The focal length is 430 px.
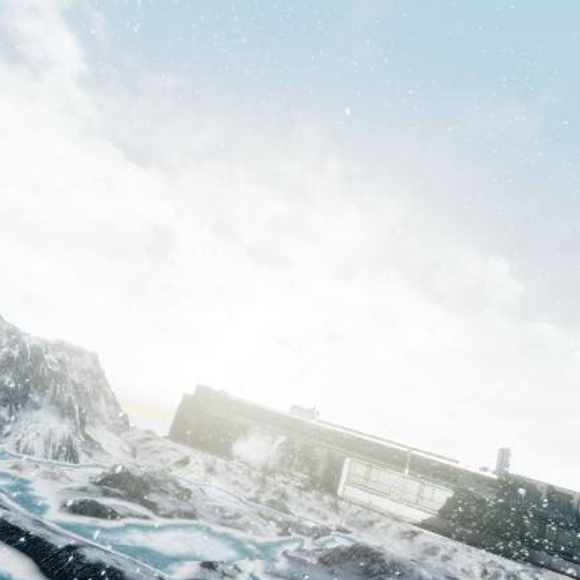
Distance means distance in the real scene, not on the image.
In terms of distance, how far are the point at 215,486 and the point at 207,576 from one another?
1449 cm

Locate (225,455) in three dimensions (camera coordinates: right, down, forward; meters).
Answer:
(-4.98, 12.90, 32.15)

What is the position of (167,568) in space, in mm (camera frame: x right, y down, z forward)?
(-3572, 8190, 11936)

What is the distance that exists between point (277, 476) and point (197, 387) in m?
11.0

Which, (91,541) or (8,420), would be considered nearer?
(91,541)

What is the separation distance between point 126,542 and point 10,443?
10.2 m

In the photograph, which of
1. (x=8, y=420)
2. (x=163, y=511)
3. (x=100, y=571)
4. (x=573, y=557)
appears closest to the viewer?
(x=100, y=571)

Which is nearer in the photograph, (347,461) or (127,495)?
(127,495)

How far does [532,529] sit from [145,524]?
24.3 m

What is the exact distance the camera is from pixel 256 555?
50.9ft

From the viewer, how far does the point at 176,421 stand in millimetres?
33949

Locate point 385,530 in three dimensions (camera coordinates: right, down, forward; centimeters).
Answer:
(548, 1421, 2468)

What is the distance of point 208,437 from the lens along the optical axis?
32948mm

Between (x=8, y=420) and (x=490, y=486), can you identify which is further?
(x=490, y=486)

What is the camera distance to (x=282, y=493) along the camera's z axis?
25.9 meters

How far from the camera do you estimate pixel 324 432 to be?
110 ft

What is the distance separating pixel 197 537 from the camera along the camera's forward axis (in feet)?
52.1

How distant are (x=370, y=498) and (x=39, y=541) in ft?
77.7

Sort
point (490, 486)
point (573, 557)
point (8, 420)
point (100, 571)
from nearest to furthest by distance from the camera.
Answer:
point (100, 571), point (8, 420), point (573, 557), point (490, 486)

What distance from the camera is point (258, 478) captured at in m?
27.4

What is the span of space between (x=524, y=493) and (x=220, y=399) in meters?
22.9

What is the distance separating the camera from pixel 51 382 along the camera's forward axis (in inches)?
1011

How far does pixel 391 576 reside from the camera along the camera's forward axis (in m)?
14.0
